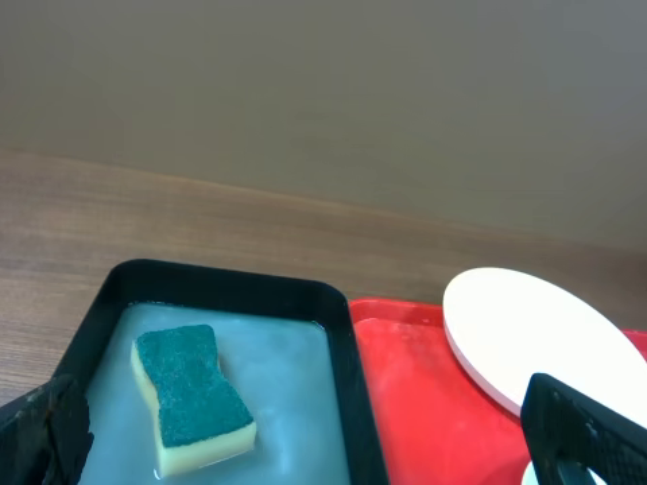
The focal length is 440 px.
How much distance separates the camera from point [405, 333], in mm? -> Around 401 mm.
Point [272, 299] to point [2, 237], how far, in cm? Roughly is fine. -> Approximately 26 cm.
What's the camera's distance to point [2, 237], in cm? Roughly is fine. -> 39 cm.
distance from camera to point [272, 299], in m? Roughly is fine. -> 0.37 m or so.
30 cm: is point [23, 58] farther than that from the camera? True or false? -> true
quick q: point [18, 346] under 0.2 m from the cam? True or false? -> false
